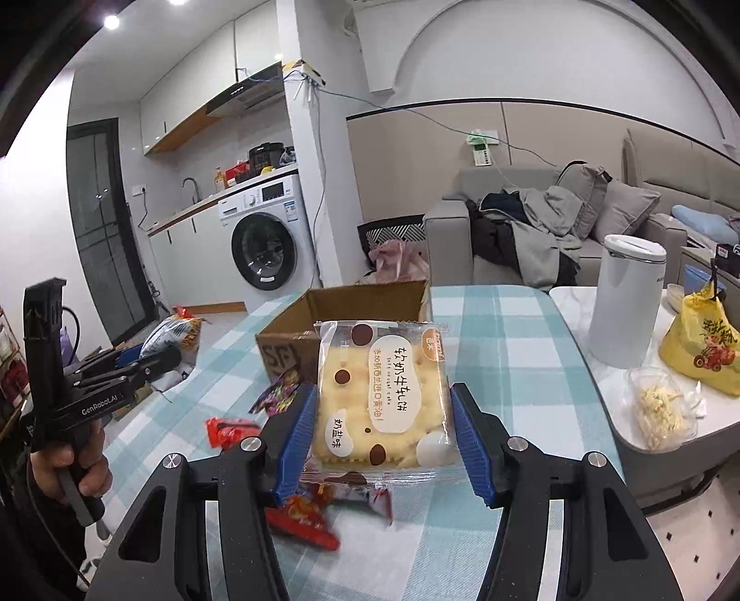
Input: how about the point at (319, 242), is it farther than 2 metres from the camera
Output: No.
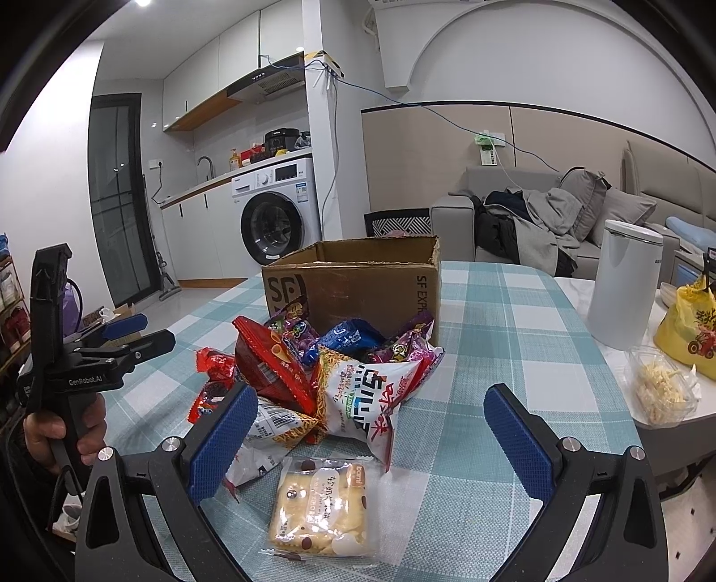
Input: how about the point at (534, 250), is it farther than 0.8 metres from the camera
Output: Yes.
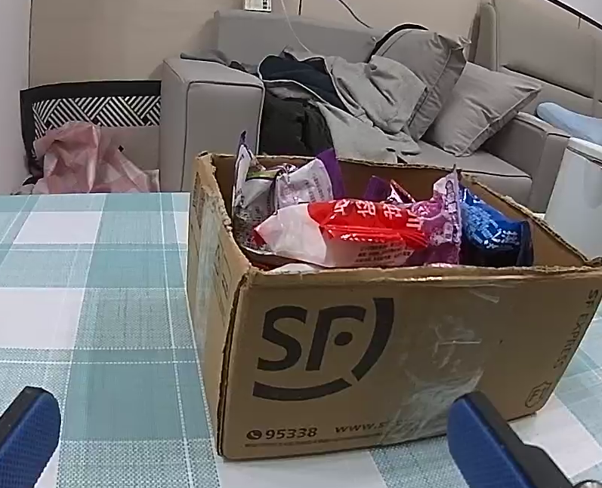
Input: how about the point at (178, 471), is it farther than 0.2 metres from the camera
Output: Yes.
